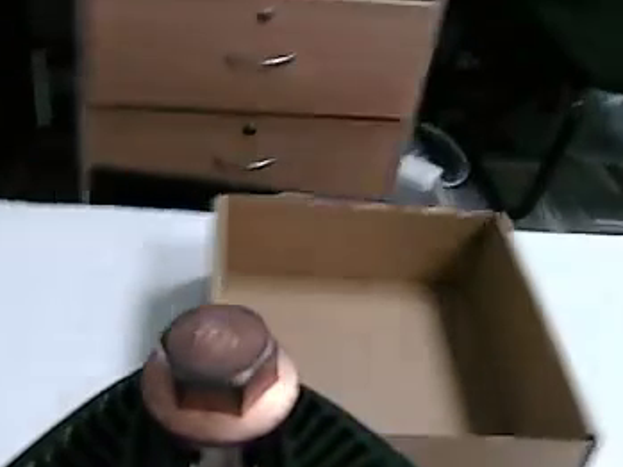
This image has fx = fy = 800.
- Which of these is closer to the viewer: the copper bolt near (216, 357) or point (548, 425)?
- The copper bolt near (216, 357)
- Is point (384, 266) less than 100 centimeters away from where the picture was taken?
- Yep
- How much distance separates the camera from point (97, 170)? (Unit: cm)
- ~114.0 centimeters
